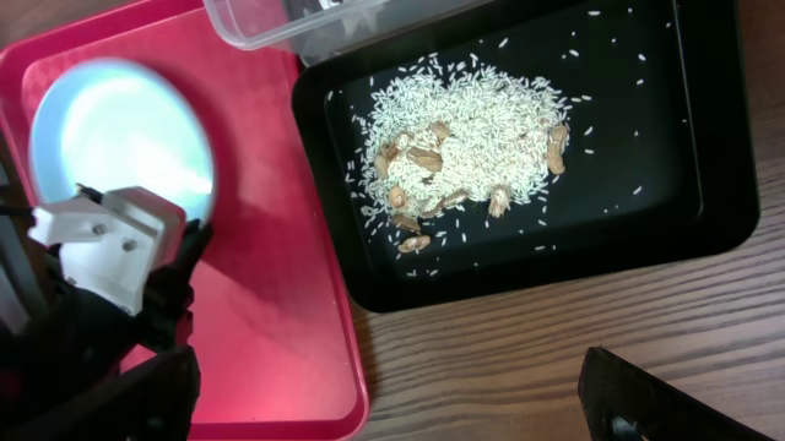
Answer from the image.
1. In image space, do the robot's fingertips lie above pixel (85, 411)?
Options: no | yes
yes
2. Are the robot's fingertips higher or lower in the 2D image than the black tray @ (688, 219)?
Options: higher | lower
lower
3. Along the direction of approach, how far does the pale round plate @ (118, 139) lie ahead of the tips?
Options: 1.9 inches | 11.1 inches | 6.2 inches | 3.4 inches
11.1 inches
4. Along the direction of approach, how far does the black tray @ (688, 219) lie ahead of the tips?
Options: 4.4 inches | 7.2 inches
7.2 inches
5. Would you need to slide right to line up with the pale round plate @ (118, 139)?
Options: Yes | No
No
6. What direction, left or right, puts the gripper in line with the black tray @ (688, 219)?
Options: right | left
right
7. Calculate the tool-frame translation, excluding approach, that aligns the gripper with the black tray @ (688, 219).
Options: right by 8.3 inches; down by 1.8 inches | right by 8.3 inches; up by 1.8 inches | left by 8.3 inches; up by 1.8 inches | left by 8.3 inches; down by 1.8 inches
right by 8.3 inches; down by 1.8 inches
